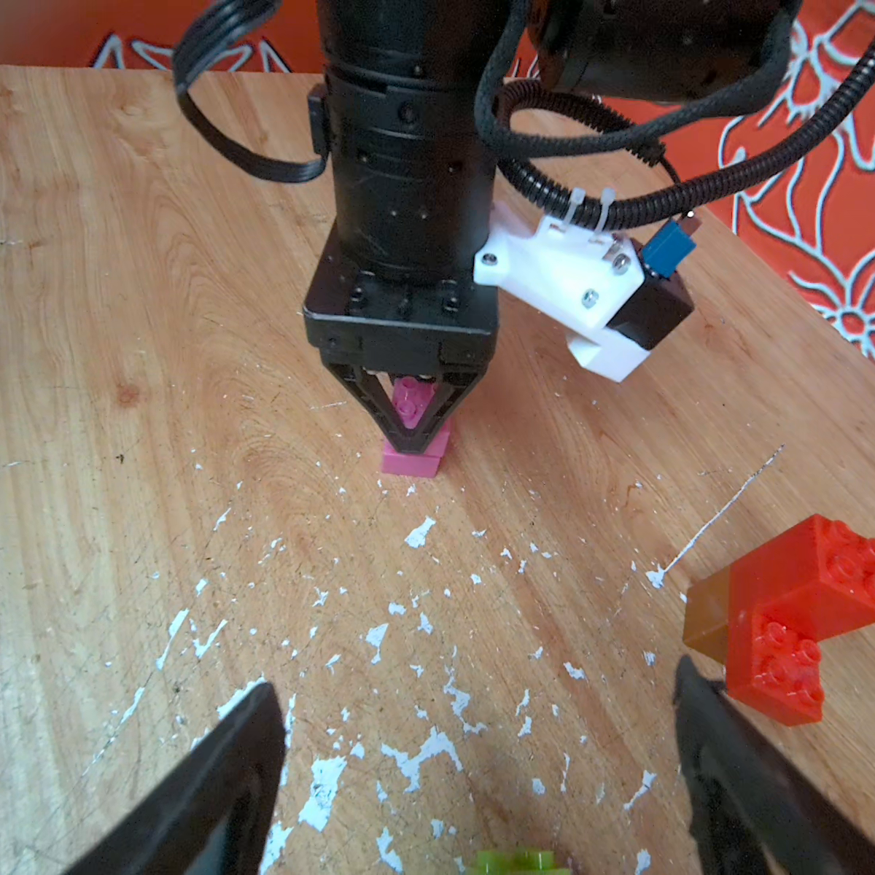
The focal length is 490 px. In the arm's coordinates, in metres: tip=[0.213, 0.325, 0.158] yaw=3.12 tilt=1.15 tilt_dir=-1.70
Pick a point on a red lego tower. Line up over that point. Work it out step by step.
Red lego tower: at (808, 588)
Going straight down, the gripper lands at: (398, 779)
Offset right in the picture ≈ 0.153 m
Offset up in the picture ≈ 0.059 m
Picture right, in the arm's axes = (cos(yaw), sin(yaw)) = (cos(3.12), sin(3.12)) = (-1.000, 0.022)
Picture up, in the arm's axes = (-sin(yaw), cos(yaw)) = (-0.022, -1.000)
Move = offset right × picture right + offset up × picture up = 0.153 × (-1.000, 0.022) + 0.059 × (-0.022, -1.000) = (-0.154, -0.056) m
Goal = tip + move = (0.213, 0.325) + (-0.154, -0.056) = (0.059, 0.269) m
Length of the move = √((-0.154)² + (-0.056)²) = 0.164 m
Already lined up (within 0.02 m)? 0.164 ≥ 0.02, so no
